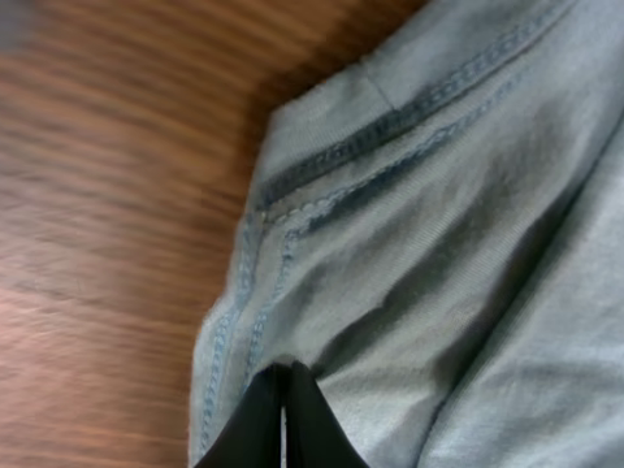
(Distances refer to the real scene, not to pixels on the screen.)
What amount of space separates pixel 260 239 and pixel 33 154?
0.04 meters

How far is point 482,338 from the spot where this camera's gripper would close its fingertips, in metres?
0.05

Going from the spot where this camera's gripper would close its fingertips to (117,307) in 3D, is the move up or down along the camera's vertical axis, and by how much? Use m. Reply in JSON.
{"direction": "up", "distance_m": 0.019}

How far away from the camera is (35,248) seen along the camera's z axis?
0.244 ft

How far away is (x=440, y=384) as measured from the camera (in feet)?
0.38

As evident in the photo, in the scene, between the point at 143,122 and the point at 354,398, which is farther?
the point at 354,398

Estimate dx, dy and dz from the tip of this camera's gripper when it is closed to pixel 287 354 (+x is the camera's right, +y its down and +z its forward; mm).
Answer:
(1, -7, 1)

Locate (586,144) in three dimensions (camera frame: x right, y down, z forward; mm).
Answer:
(60, -19, 95)

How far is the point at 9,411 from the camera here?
85mm

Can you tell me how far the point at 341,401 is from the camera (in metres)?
0.11

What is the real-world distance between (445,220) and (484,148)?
1.7 cm

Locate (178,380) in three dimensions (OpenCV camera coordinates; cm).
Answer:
(-2.9, 3.2, 9.1)

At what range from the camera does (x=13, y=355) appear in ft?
0.27

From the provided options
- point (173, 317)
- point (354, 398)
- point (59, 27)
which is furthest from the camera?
point (354, 398)

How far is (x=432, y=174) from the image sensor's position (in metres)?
0.09

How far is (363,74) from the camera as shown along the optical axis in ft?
0.25

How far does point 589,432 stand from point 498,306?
0.218ft

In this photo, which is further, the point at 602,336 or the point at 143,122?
the point at 602,336

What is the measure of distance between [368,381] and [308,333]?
0.02 metres

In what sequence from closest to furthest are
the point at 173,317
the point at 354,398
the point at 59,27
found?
the point at 59,27 < the point at 173,317 < the point at 354,398

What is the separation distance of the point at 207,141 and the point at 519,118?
0.06m

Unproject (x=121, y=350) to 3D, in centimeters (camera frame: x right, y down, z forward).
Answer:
(-4.0, 2.4, 8.5)

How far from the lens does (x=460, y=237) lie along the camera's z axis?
0.10 meters

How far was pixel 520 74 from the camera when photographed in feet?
0.28

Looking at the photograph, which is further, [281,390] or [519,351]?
[519,351]

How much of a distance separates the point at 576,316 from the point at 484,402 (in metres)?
0.03

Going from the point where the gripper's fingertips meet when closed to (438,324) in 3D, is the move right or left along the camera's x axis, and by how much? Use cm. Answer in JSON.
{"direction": "right", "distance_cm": 3.8}
